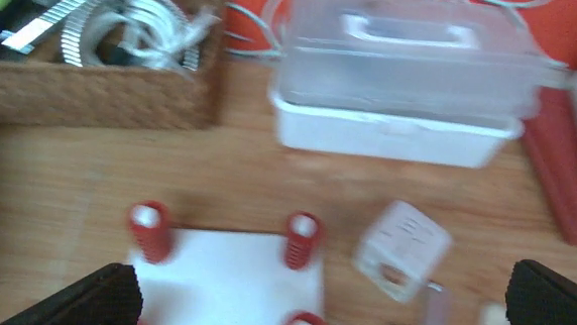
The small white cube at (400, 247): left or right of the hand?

right

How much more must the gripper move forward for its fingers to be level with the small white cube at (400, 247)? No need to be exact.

180mm

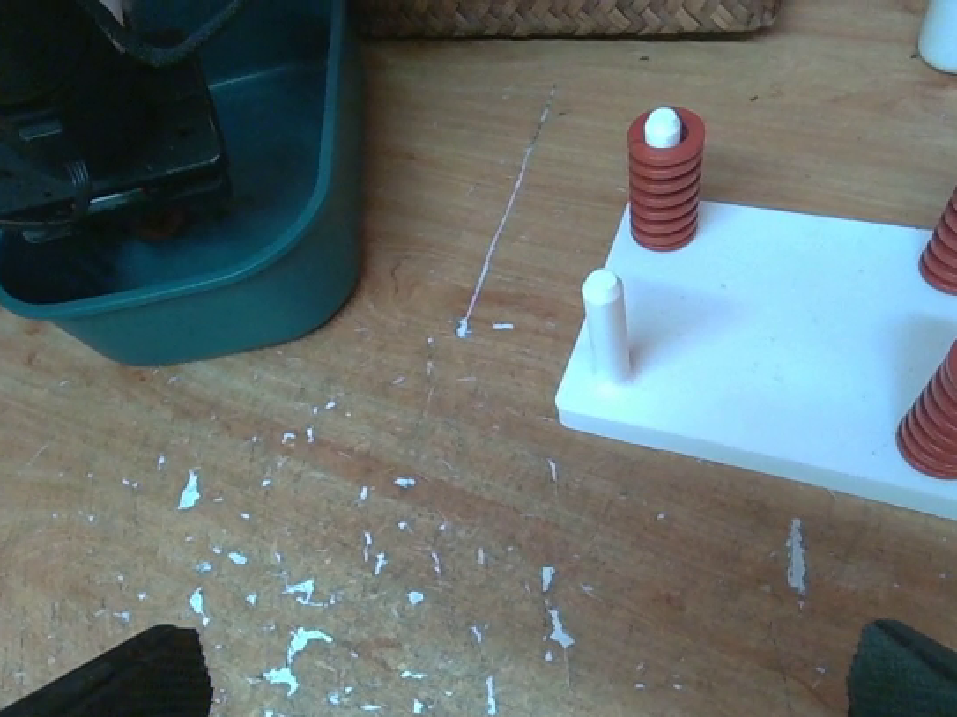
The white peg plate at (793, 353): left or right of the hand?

right

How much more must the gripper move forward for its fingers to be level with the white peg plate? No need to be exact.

182mm

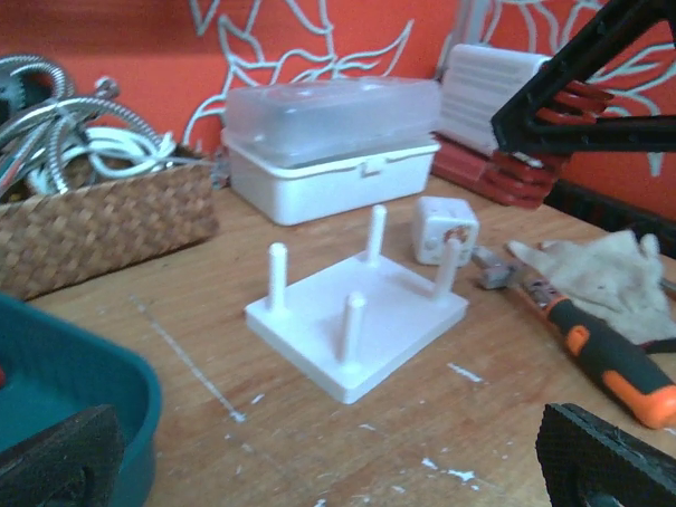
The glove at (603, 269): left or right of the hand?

right

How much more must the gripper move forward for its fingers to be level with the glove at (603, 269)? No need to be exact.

327mm

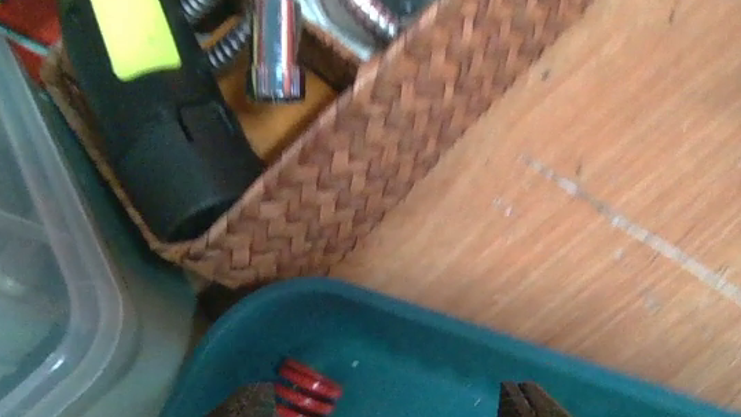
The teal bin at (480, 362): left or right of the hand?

right

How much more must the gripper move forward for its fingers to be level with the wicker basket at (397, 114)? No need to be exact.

153mm

